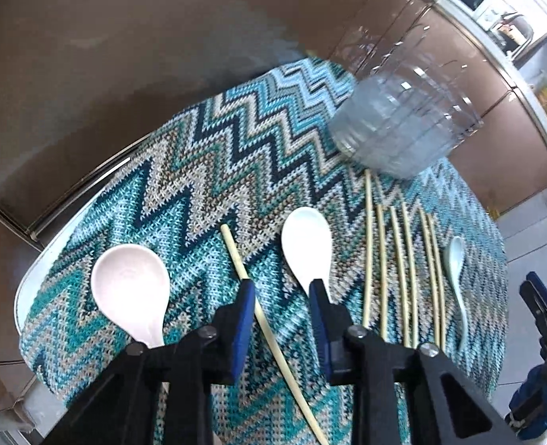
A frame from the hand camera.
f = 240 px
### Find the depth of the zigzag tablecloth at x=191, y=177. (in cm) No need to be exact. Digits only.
18

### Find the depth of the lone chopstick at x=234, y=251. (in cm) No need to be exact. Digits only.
17

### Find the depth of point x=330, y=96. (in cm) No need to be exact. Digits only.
31

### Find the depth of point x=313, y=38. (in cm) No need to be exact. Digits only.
30

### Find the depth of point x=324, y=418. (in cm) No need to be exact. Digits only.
14

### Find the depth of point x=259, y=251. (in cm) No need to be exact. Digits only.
18

